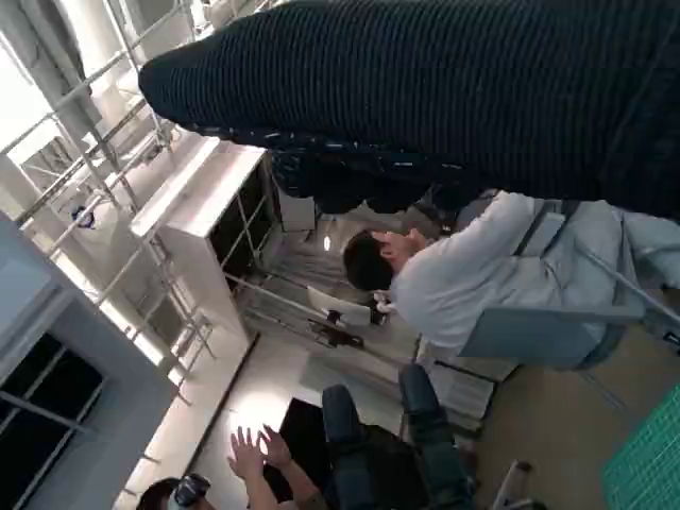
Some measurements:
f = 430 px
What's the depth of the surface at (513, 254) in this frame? About 100.8 cm.
